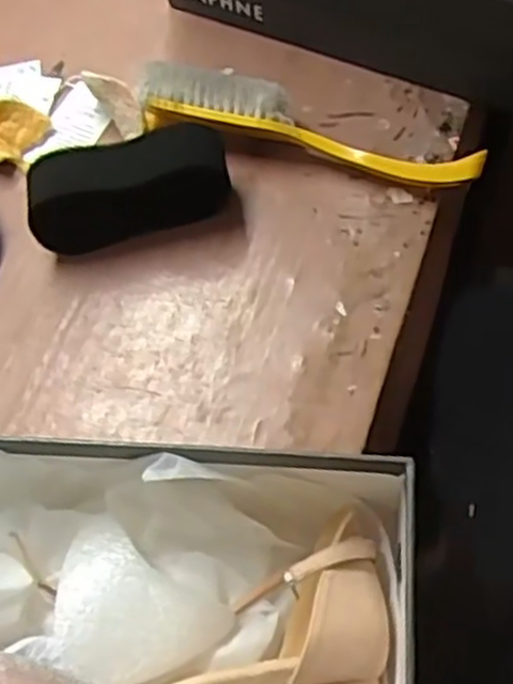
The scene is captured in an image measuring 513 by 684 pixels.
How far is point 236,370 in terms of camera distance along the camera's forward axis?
1.600 feet

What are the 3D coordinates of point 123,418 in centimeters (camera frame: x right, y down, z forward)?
(-7.8, 4.5, 48.1)

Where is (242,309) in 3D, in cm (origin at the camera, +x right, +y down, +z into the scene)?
(-0.9, -2.0, 50.6)

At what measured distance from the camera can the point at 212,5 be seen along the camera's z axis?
60.0 centimetres

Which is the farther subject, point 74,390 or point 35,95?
point 35,95

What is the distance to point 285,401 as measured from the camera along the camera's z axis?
0.473 meters

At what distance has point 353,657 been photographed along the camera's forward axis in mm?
360

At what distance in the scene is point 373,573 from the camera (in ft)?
1.289

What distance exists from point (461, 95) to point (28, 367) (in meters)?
0.343

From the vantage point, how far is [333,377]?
48.1 cm

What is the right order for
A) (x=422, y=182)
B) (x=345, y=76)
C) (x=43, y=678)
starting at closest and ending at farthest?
(x=43, y=678) → (x=422, y=182) → (x=345, y=76)

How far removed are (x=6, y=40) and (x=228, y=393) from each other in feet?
1.168

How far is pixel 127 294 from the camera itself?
1.691ft

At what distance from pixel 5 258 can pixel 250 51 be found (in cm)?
23.5

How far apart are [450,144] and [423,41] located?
7.0cm

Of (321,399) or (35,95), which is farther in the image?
(35,95)

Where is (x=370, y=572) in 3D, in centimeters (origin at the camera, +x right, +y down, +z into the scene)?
(5.4, 11.0, 39.2)

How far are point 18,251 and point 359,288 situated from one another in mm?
224

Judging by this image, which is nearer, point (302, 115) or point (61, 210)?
point (61, 210)

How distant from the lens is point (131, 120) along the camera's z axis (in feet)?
1.796

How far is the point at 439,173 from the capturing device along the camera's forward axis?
509 millimetres

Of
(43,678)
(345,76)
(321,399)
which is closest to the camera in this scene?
(43,678)

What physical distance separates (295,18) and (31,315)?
277 mm
